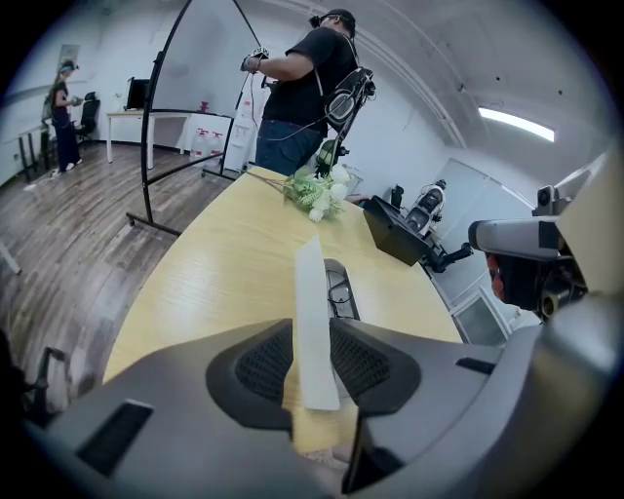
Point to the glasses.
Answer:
(340,291)

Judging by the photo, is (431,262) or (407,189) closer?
(431,262)

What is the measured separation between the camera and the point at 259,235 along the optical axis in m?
0.24

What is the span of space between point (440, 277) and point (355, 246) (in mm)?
3319

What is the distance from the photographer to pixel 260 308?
0.15 meters

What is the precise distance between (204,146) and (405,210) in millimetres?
4396

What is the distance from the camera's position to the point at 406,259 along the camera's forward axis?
39.8cm

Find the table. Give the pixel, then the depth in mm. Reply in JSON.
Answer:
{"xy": [215, 278], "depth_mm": 153}

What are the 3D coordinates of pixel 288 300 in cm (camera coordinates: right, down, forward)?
(-2.9, 6.6, 17.4)

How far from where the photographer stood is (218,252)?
179 mm

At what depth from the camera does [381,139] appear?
2.53 meters

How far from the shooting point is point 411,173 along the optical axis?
2.99 meters

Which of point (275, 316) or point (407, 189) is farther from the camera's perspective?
point (407, 189)

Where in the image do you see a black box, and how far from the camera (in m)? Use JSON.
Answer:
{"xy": [395, 233], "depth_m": 0.361}

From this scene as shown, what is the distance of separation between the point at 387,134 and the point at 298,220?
353.3cm

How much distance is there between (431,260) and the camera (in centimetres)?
233.7

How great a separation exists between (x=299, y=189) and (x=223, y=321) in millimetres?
312

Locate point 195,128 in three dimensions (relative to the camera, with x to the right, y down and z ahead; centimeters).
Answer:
(-200.3, -205.2, 174.6)

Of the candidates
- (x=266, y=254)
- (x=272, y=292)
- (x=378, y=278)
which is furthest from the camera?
(x=378, y=278)

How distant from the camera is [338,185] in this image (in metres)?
0.29
